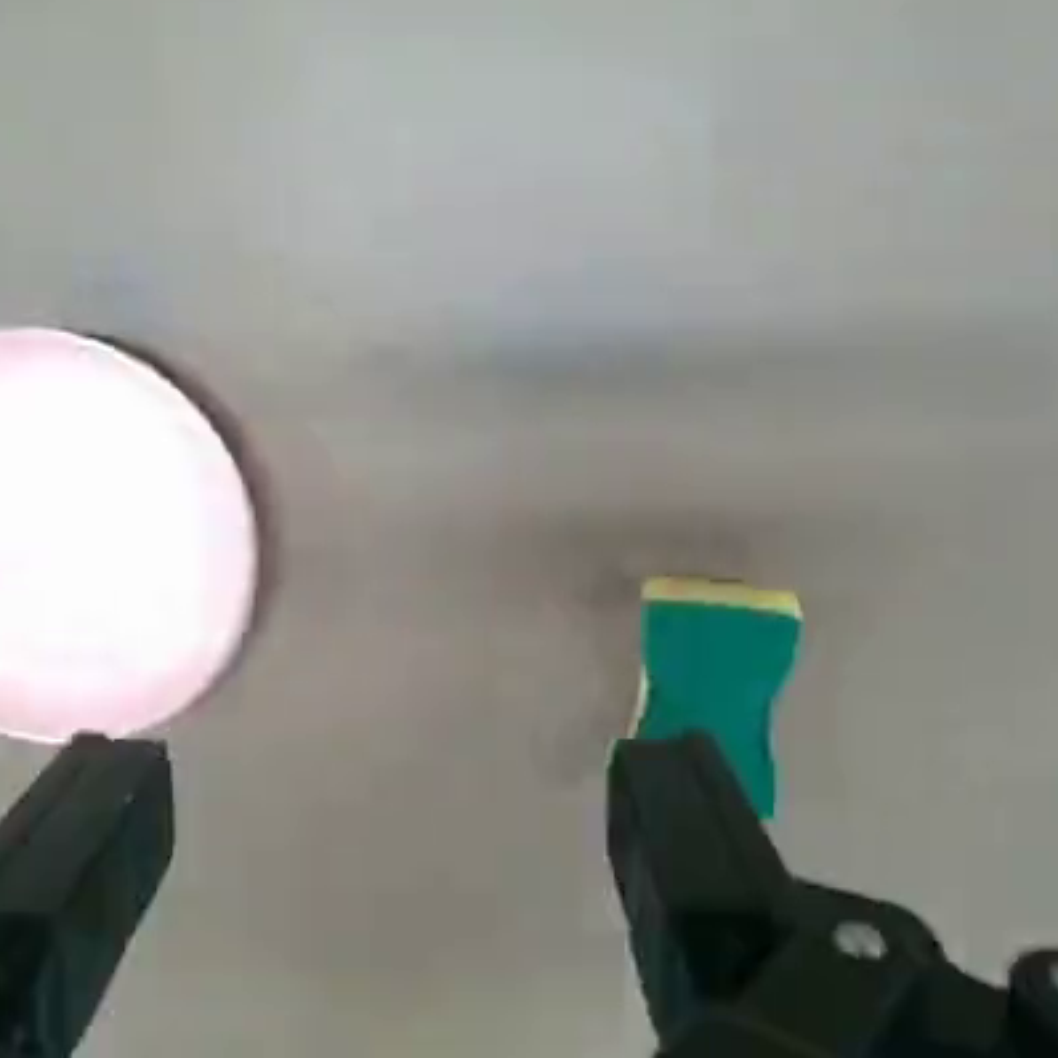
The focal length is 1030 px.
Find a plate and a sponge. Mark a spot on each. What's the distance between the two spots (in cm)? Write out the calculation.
Plate: pixel (43, 532), depth ~ 49.0 cm
Sponge: pixel (713, 673), depth ~ 44.7 cm
Offset in the image plane ~ 31.5 cm
Depth offset = 49.0 - 44.7 = 4.3 cm
Total distance = sqrt(offset in the image plane**2 + depth offset**2) = sqrt(31.5**2 + 4.3**2) = 31.8 cm
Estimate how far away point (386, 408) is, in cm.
46.5
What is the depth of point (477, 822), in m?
0.496
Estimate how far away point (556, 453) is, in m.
0.461
